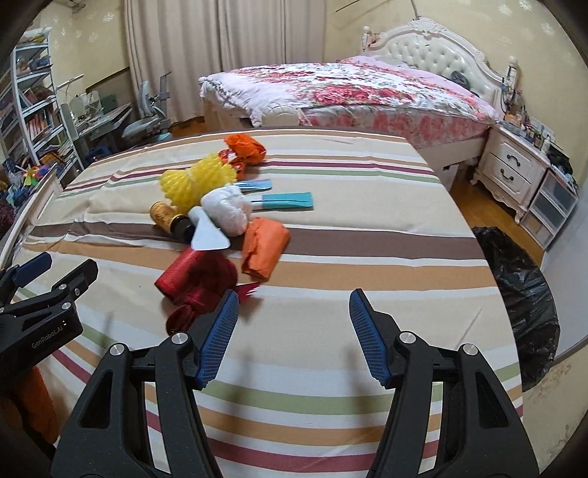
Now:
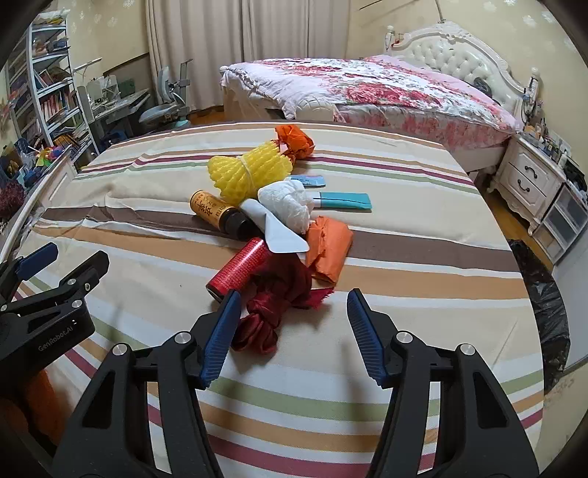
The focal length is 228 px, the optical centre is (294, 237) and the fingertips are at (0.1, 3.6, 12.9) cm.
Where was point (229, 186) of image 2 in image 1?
[177, 196]
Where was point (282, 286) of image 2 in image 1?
[211, 281]
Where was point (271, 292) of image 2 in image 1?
[203, 287]
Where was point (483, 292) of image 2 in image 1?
[436, 283]
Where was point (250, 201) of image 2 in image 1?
[196, 208]
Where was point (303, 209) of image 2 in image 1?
[237, 211]
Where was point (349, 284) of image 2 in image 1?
[283, 279]
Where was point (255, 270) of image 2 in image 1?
[191, 268]
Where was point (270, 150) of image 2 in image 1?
[211, 160]
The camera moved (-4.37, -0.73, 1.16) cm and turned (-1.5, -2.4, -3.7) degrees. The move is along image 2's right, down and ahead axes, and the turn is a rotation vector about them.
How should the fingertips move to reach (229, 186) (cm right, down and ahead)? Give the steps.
Match in image 1: (177, 196)
Lens distortion: too large to triangulate
Depth ≈ 18.0 cm
Right of the camera ≈ -5.4 cm
Down from the camera ≈ -4.2 cm
From the fingertips = (right, down, depth) - fingertips = (-5.4, -4.2, 18.0) - (0.1, 3.6, 12.9) = (-5.5, -7.8, 5.1) cm
Between the fingers? no
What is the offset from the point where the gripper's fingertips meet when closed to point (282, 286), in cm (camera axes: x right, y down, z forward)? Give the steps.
Match in image 1: (211, 281)
Lens distortion: too large to triangulate
Depth ≈ 13.4 cm
Right of the camera ≈ -0.8 cm
Down from the camera ≈ 3.0 cm
From the fingertips = (right, down, depth) - fingertips = (-0.8, 3.0, 13.4) - (0.1, 3.6, 12.9) = (-0.9, -0.6, 0.5) cm
Between the fingers? maybe
